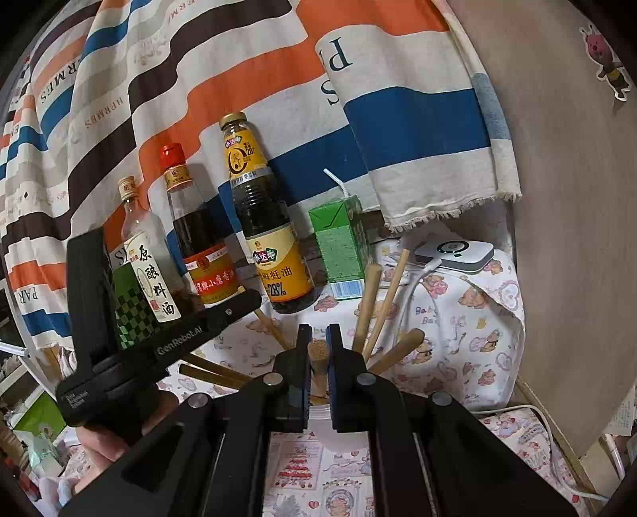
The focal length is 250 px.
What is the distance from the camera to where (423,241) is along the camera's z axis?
0.319m

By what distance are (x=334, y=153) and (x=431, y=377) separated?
0.321m

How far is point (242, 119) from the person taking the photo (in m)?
0.233

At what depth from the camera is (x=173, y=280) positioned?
1.060 ft

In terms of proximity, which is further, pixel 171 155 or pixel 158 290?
pixel 158 290

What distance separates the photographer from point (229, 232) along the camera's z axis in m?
0.341

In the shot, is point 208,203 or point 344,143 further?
point 208,203

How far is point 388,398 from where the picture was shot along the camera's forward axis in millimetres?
67

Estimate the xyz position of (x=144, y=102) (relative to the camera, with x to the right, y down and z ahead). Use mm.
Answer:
(-273, -259, 240)

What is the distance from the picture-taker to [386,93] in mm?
156

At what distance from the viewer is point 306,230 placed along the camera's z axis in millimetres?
317

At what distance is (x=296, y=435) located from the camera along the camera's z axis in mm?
266

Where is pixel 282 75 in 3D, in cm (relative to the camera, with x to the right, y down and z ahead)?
(-4.5, -24.0, 23.2)

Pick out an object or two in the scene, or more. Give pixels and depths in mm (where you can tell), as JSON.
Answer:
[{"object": "clear cooking wine bottle", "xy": [144, 255]}, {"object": "yellow-labelled oyster sauce bottle", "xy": [265, 223], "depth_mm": 255}, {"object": "red-capped dark bottle", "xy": [199, 239], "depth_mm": 286}]

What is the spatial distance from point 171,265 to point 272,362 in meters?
0.210

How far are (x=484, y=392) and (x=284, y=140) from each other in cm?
46.8

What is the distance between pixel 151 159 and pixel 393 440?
1.326 ft

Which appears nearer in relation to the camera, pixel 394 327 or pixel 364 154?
pixel 364 154
